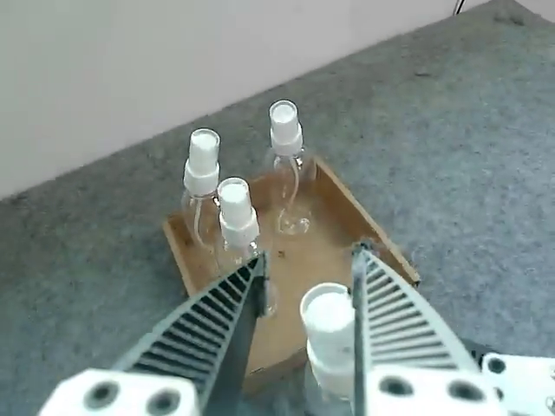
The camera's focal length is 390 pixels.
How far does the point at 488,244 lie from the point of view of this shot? 0.341 metres
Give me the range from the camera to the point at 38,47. 0.349 metres
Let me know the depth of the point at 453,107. 0.456 metres
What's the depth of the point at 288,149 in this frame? 0.280 metres
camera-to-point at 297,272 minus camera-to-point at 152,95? -0.101 metres
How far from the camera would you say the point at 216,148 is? 0.242 metres
